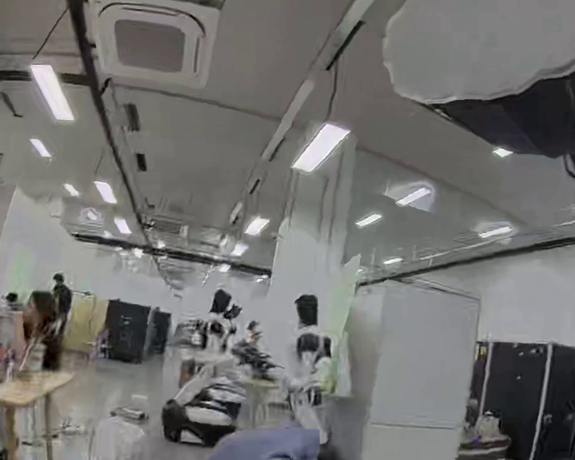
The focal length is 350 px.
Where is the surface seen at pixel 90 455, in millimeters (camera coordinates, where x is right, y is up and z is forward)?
(-1581, -1650, 2069)

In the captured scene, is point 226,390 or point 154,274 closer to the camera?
point 226,390

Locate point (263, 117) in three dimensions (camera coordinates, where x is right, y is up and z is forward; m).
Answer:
(-0.429, 2.041, 6.236)

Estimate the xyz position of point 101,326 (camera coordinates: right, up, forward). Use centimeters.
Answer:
(-393.8, -185.0, 658.2)

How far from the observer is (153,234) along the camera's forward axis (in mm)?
8267

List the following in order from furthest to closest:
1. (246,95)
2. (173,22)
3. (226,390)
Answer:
(246,95), (226,390), (173,22)

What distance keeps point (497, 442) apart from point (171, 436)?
10.854ft

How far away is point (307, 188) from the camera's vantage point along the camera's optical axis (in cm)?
616.4

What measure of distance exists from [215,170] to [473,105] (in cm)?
788.7

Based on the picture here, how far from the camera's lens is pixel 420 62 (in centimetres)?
83.8

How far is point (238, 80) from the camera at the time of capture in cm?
526.3

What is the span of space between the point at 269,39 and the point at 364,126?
245.3cm

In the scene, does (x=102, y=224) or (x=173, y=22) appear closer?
(x=173, y=22)

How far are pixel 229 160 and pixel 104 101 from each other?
3750 mm

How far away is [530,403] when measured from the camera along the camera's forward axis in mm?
2825

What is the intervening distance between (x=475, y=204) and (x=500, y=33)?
8101mm

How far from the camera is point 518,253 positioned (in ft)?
21.189

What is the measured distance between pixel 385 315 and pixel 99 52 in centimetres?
333.1

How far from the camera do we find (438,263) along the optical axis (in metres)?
8.810

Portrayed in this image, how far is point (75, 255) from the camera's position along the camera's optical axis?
7.575m

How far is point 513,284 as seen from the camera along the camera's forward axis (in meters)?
6.318

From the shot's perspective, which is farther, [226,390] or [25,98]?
[25,98]

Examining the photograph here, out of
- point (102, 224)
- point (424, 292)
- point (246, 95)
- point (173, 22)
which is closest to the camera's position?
point (173, 22)
